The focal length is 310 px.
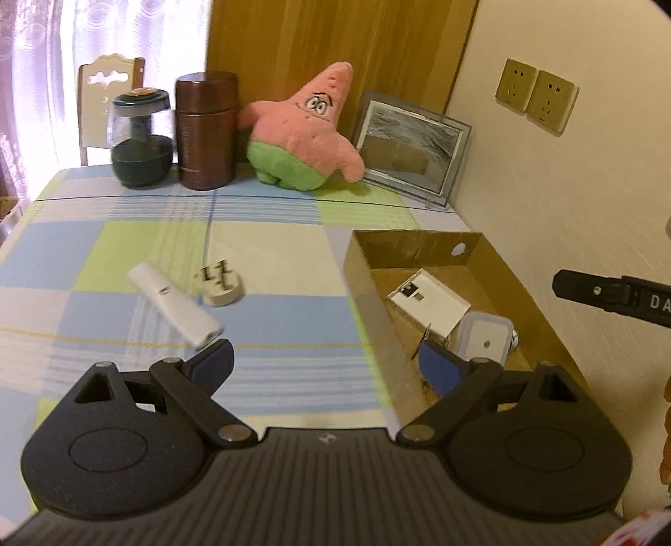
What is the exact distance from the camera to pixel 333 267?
1.374 ft

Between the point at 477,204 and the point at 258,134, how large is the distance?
422 mm

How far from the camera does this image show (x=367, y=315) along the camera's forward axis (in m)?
0.336

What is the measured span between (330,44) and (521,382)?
0.597 metres

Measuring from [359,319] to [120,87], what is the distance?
119.1 centimetres

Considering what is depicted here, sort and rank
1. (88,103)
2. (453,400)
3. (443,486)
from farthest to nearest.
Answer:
1. (88,103)
2. (453,400)
3. (443,486)

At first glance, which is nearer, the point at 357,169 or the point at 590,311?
the point at 590,311

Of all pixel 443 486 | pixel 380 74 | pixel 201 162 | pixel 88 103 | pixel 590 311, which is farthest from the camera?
pixel 88 103

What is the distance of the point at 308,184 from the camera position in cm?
52.5

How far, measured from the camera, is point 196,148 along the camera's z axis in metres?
0.460

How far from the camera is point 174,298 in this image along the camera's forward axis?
0.319 metres

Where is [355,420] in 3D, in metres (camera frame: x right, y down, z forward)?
(0.028, 0.144, 0.267)

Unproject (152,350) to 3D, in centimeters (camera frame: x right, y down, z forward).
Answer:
(-17.9, 8.6, 27.9)

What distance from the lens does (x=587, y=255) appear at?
317mm

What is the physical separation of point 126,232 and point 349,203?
37.6 centimetres

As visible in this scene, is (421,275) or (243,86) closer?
(421,275)

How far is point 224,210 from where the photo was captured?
0.474m

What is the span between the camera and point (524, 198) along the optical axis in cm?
43.1

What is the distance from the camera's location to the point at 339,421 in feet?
0.870

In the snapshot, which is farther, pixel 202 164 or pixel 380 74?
pixel 380 74

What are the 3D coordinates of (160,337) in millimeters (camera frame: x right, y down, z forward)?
(-175, 74, 292)

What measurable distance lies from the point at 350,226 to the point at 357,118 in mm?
246

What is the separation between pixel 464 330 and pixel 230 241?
12.64 inches
